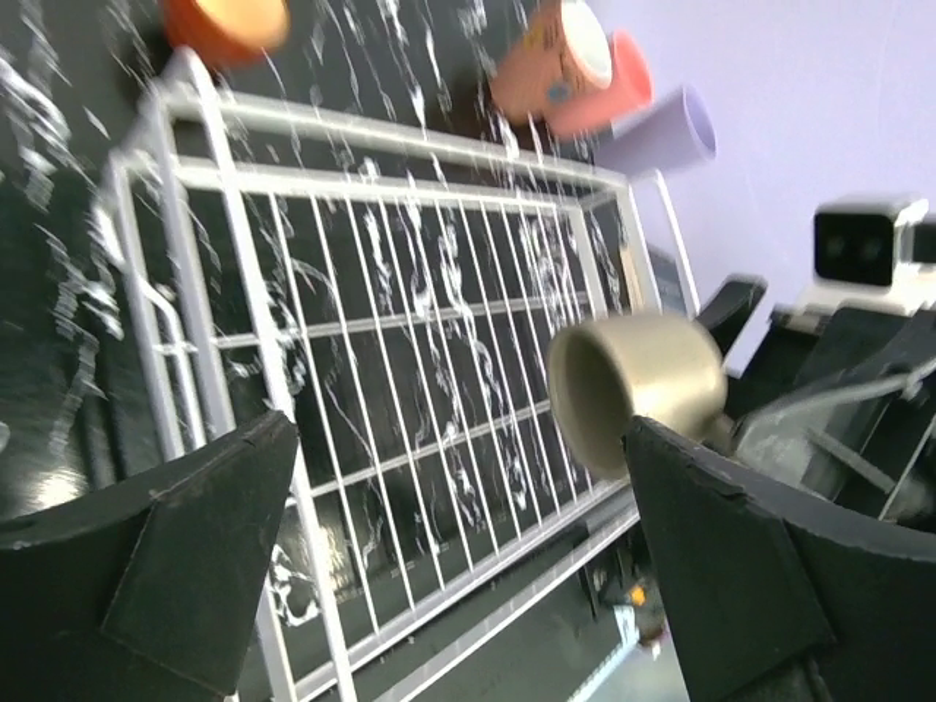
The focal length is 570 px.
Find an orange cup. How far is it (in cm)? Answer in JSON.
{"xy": [228, 32], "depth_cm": 31.0}
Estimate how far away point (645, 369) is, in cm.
20.3
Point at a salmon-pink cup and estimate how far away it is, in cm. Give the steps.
Position in the image: (560, 62)
Edges: (490, 84), (603, 32)
Span in pixels = √((603 - 490)² + (84 - 32)²) = 124 px
True span ≈ 11.9 cm
Depth = focal length · true span / span in pixels = 570 · 11.9 / 124 = 54.7 cm
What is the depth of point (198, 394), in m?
0.306
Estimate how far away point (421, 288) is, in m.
0.447
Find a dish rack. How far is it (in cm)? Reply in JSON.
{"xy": [515, 230], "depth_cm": 55.6}
